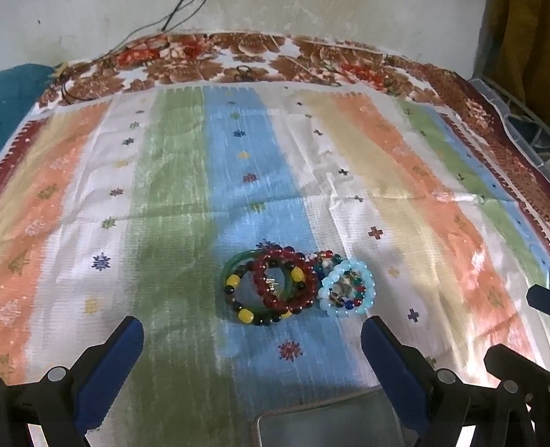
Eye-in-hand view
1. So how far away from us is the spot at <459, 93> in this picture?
79.1 cm from the camera.
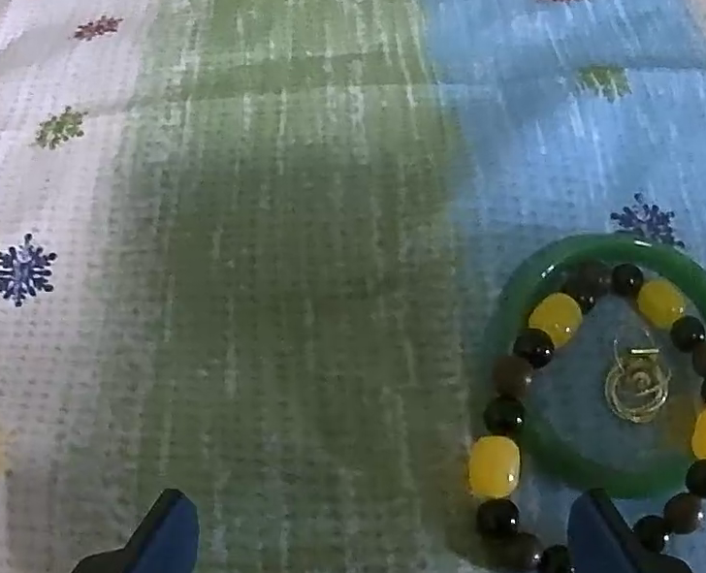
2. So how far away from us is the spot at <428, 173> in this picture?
17.2 cm from the camera.
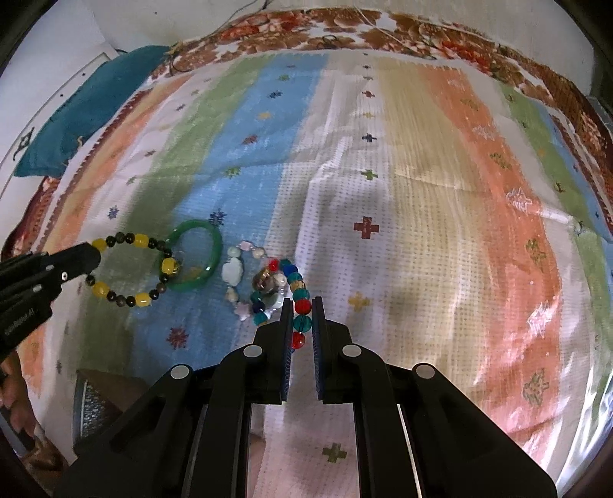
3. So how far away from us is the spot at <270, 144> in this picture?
24.8 cm from the camera.
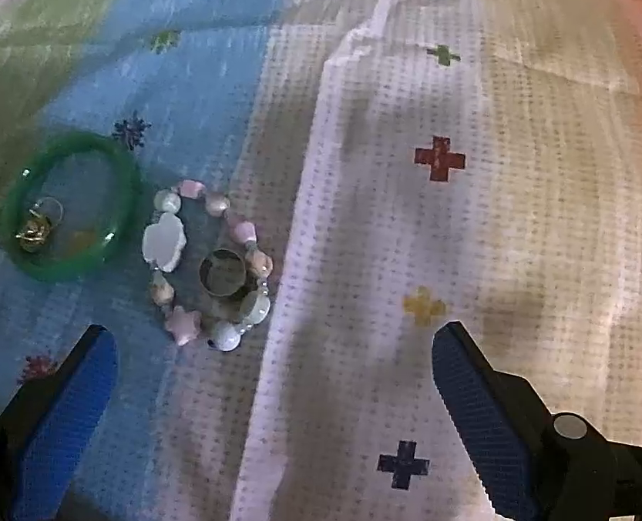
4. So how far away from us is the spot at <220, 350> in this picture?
16.3 cm from the camera.
